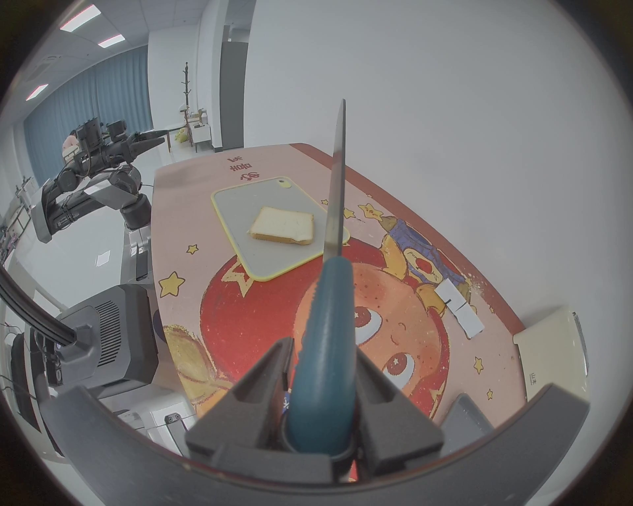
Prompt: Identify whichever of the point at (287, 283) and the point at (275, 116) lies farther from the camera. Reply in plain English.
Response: From the camera's viewpoint, the farther of the point at (287, 283) and the point at (275, 116) is the point at (275, 116).

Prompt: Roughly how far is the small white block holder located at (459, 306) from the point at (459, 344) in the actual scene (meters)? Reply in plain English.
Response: The distance of the small white block holder located at (459, 306) from the point at (459, 344) is about 0.066 m.

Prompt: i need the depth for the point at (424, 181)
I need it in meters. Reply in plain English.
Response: The depth of the point at (424, 181) is 0.400 m.

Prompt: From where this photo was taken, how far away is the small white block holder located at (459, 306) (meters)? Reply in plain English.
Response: In this image, the depth of the small white block holder located at (459, 306) is roughly 0.243 m.

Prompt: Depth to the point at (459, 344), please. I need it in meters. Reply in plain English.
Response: The point at (459, 344) appears at a camera distance of 0.215 m.

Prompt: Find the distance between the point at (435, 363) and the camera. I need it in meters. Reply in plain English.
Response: In camera coordinates, the point at (435, 363) has a depth of 0.192 m.

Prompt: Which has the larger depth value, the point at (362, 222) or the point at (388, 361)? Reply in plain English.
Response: Between the point at (362, 222) and the point at (388, 361), the more distant from the lens is the point at (362, 222).

